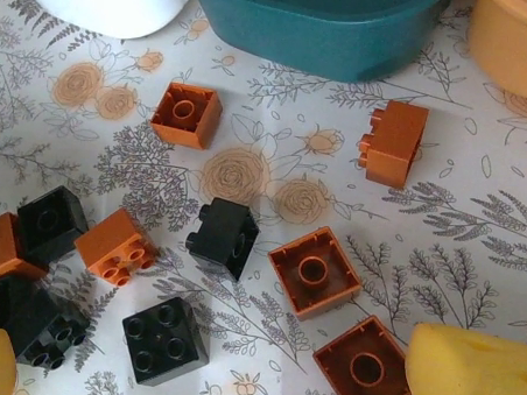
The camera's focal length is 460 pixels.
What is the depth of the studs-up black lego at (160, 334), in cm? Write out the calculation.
Actual span ~ 3.4 cm
Edge pixels: (150, 307), (178, 377)
Span in the image = sqrt((178 - 150)**2 + (377 - 307)**2) = 75 px
Distance from the camera = focal length * actual span / span in the image = 460 * 3.4 / 75 = 20.9 cm
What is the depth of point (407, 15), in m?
0.206
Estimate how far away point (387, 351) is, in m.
0.186
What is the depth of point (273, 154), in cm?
26.5
